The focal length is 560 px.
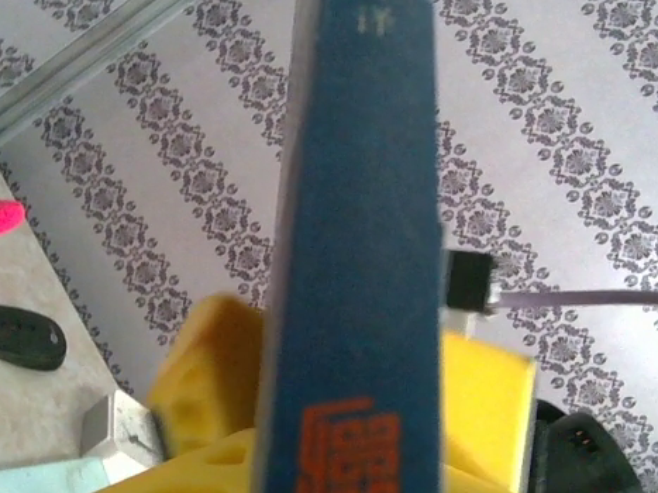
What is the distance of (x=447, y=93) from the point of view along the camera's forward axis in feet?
2.21

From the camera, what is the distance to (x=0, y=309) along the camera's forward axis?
511 millimetres

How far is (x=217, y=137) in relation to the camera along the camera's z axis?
0.73m

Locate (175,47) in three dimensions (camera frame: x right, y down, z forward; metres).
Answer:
(-0.209, -0.271, 0.743)

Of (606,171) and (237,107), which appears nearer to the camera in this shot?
(606,171)

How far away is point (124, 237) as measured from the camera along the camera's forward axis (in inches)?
29.04

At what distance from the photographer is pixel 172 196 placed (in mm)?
733

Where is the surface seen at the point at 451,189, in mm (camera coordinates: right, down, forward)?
(144, -67, 669)

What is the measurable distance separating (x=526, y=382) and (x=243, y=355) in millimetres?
66

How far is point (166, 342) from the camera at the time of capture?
723 mm

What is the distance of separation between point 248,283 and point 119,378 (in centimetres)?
22.1

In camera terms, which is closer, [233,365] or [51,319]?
[233,365]

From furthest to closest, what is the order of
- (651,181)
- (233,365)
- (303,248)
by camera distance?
1. (651,181)
2. (233,365)
3. (303,248)

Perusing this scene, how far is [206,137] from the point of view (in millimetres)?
731

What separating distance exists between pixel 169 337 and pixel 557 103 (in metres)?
0.56

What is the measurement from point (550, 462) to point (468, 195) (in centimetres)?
47.0

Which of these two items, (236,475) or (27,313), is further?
(27,313)

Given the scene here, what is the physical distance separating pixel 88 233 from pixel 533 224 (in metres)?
0.57

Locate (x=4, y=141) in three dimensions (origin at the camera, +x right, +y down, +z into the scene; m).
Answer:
(-0.461, -0.150, 0.760)

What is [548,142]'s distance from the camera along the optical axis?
0.66 meters

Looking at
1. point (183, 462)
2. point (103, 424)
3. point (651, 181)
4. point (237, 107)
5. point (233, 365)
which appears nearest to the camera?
point (183, 462)

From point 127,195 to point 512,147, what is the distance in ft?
1.63

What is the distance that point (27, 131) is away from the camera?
76.3 centimetres
